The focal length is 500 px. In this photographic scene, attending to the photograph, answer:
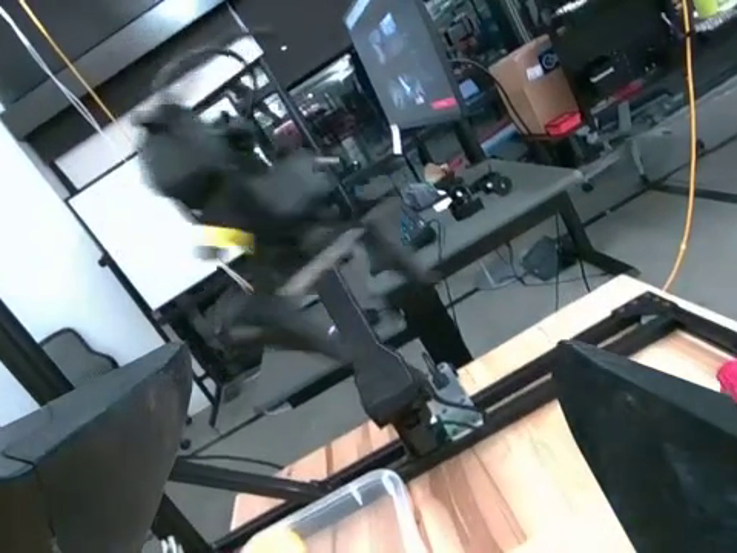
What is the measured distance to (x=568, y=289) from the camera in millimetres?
2587

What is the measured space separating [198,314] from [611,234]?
263.2cm

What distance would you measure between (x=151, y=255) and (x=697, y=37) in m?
3.08

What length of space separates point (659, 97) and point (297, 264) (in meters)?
3.55

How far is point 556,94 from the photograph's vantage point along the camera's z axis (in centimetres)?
220.5

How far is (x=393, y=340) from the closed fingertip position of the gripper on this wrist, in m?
0.91

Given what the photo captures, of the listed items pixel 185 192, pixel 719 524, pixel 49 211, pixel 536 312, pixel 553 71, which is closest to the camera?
pixel 719 524

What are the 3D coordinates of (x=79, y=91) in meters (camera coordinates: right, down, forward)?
(-1.891, -1.209, 3.129)

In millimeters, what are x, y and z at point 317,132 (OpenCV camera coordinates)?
(-368, -1014, 3519)

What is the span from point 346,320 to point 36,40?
3.52 m

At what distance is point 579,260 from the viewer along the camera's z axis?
271.4 centimetres

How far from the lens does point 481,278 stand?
3.16 m

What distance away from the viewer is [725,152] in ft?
9.81

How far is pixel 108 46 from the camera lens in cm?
309.1

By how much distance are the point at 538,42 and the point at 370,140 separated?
1.58m

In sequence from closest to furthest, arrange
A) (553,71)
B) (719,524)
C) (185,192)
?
(719,524)
(185,192)
(553,71)

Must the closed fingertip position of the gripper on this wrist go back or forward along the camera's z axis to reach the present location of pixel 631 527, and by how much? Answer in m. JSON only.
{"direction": "back", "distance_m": 0.022}

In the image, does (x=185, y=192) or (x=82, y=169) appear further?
(x=82, y=169)

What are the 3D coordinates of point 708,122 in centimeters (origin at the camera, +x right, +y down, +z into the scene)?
(223.2, -101.6, 341.5)

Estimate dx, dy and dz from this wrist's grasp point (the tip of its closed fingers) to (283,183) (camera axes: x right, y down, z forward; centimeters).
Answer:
(-6.2, -8.2, 22.9)

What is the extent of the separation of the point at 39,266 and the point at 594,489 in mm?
3579

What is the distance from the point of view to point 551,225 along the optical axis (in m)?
2.90

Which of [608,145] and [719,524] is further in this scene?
[608,145]

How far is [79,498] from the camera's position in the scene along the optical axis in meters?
0.06

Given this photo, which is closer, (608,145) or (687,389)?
(687,389)

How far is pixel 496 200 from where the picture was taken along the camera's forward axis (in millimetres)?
1053

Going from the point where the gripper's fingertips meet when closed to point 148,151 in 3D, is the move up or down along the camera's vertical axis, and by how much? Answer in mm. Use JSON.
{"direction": "up", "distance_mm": 106}
